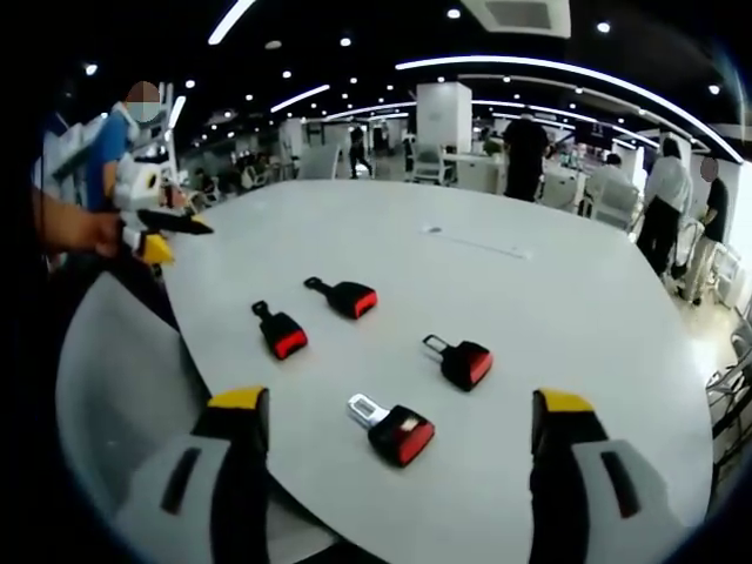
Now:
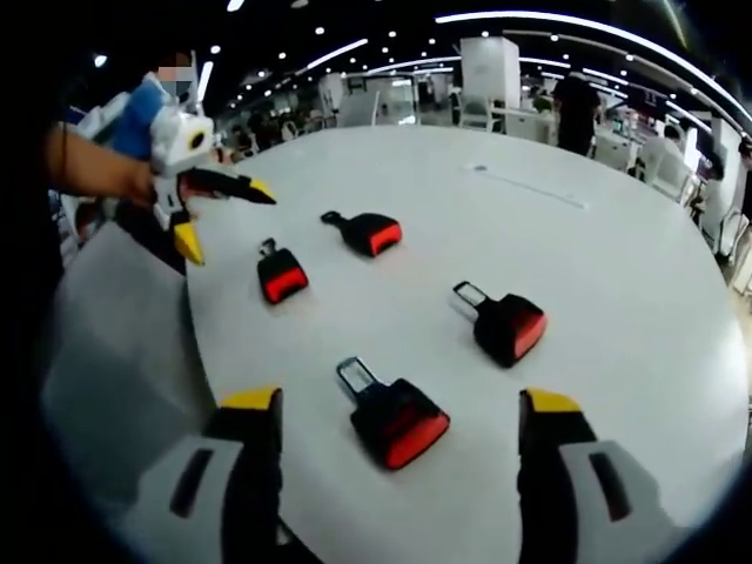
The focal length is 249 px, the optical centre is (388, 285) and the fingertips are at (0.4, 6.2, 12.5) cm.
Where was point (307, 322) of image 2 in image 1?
[313, 372]
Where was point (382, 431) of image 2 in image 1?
[392, 438]
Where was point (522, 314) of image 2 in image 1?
[474, 354]
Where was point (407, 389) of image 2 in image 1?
[403, 410]
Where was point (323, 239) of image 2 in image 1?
[310, 302]
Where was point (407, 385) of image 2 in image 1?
[402, 408]
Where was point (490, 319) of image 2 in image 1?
[452, 359]
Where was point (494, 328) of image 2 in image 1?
[455, 365]
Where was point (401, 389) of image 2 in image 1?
[399, 411]
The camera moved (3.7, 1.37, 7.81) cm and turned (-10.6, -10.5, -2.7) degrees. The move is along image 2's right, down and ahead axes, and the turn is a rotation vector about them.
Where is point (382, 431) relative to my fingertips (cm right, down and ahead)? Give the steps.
Same point in image 1: (392, 438)
Lens distortion: significant, but it mostly cancels in the depth
With the camera's turn undone = (392, 438) rotated by (10.6, 10.5, 2.7) degrees = (430, 383)
Parallax in x = 430 − 382 = 48 px
Pixels from centre = 430 − 388 = 42 px
Depth = (focal length × move right − pixels from centre × move ahead) / parallax = (249 × 3.7 − 42 × 7.81) / 48 = (921.3 − 328.02) / 48 = 593.28 / 48 = 12.4 cm
Right of the camera ≈ -0.3 cm
Down from the camera ≈ 8.3 cm
From the fingertips = (right, down, depth) − fingertips = (-0.3, 8.3, 12.4) − (0.4, 6.2, 12.5) = (-0.7, 2.1, -0.1) cm
Is that point where the fingertips would close? no
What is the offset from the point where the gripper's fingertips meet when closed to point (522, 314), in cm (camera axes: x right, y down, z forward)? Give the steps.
Same point in image 1: (474, 354)
Lens distortion: too large to triangulate
Estimated depth ≈ 16.9 cm
Right of the camera ≈ 10.2 cm
Down from the camera ≈ 2.2 cm
From the fingertips = (right, down, depth) − fingertips = (10.2, 2.2, 16.9) − (0.4, 6.2, 12.5) = (9.8, -4.0, 4.4) cm
Is that point where the fingertips would close? no
